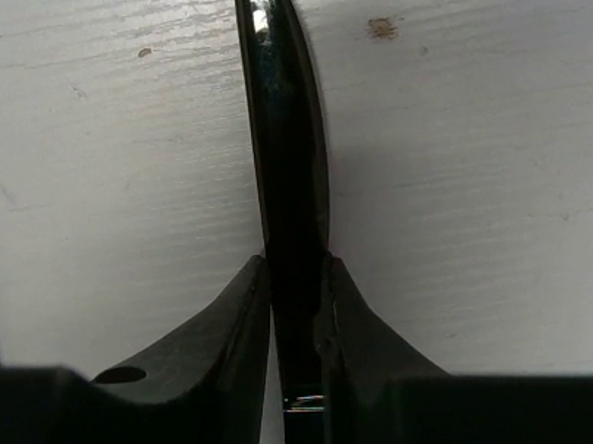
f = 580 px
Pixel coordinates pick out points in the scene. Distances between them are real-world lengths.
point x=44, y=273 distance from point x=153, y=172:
42 millimetres
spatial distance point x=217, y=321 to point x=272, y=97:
53 millimetres
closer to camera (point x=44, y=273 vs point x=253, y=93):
point x=253, y=93
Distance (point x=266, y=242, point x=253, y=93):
37 millimetres
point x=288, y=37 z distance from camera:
125 millimetres
